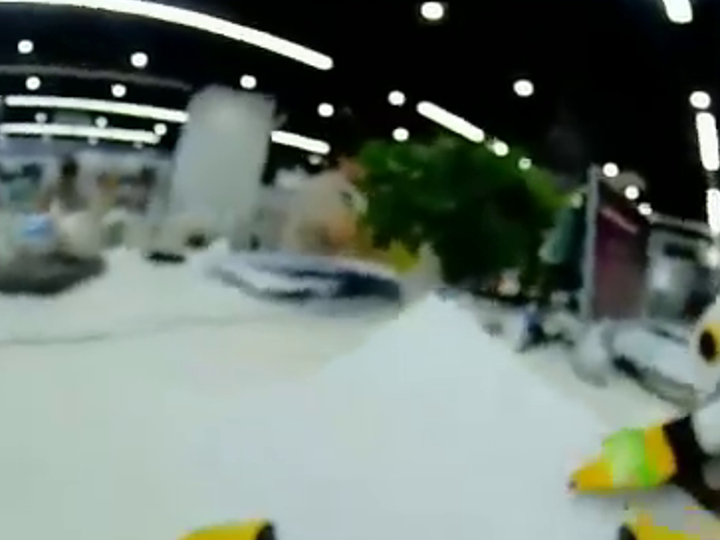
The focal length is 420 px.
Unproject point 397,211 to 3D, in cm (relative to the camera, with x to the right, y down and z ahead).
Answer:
(4.8, -7.7, 55.9)

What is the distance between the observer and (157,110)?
5068 mm

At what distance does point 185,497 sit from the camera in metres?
0.15

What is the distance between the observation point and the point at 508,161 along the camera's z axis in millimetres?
526

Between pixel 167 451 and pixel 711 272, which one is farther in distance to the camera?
pixel 711 272

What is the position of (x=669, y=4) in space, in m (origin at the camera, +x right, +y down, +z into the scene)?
(1.670, -1.723, 1.687)

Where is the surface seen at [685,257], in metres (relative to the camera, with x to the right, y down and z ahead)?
(4.372, -0.345, 4.598)

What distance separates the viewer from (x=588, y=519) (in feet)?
0.50

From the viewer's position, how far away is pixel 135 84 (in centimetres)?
484.2

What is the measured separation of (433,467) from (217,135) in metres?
5.66

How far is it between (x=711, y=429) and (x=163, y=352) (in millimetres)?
360

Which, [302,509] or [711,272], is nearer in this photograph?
[302,509]

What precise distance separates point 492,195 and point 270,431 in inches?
16.65

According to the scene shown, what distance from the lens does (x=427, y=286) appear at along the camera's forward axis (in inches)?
23.15

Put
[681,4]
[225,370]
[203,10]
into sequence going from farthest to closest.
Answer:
[203,10] > [681,4] > [225,370]

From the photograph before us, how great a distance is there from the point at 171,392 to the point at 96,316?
19.8cm

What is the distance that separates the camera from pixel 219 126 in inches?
203.58

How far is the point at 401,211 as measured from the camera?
0.55 meters

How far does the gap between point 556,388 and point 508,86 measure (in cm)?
457.2

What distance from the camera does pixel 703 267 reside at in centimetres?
442.5

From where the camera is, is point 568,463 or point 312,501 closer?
point 312,501

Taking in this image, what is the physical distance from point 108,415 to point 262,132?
5.66m

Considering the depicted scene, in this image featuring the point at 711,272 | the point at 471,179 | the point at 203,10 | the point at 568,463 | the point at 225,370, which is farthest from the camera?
the point at 711,272
